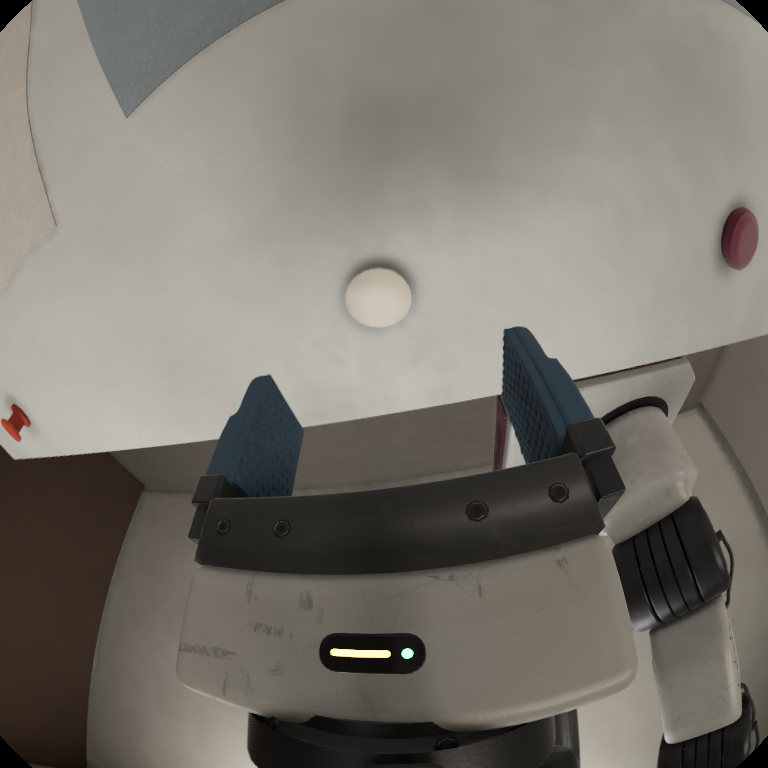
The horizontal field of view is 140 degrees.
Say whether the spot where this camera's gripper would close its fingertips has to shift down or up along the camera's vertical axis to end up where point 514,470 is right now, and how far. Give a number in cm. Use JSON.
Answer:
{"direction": "down", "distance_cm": 1.8}

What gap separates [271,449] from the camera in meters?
0.115

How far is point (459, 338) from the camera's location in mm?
223

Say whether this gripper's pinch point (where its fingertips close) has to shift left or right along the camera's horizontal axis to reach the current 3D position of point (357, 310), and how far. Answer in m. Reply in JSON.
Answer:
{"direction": "left", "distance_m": 0.020}

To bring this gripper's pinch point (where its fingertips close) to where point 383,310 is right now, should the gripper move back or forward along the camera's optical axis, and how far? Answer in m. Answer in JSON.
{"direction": "forward", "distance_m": 0.063}

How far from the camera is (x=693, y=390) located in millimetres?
1314

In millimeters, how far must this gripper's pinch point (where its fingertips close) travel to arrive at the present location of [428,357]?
109

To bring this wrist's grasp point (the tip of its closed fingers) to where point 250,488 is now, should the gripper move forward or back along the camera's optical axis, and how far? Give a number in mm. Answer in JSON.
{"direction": "back", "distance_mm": 36}

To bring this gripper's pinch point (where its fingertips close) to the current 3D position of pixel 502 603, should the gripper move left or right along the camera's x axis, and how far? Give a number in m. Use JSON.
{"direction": "right", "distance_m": 0.017}

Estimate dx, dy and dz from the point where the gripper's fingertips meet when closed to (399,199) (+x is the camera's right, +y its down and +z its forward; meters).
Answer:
(0.006, -0.106, 0.027)

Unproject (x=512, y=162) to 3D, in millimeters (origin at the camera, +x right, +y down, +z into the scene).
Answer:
(74, -128, 139)

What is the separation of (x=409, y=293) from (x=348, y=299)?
0.126ft

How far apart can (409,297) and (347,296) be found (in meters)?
0.039

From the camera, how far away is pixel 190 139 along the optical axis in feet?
0.397

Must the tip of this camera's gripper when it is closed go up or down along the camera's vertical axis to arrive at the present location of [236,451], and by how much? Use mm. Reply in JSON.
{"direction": "down", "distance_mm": 22}

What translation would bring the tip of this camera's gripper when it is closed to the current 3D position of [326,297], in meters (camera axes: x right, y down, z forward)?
(-0.041, -0.058, 0.069)

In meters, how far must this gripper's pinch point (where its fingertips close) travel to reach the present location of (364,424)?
1.303

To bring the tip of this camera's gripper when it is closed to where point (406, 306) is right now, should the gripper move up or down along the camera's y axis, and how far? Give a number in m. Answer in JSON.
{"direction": "up", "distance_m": 0.050}

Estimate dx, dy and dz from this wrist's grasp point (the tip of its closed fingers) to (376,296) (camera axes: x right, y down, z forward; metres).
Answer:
(-0.008, -0.055, 0.057)

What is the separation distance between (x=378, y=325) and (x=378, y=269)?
3.9 centimetres
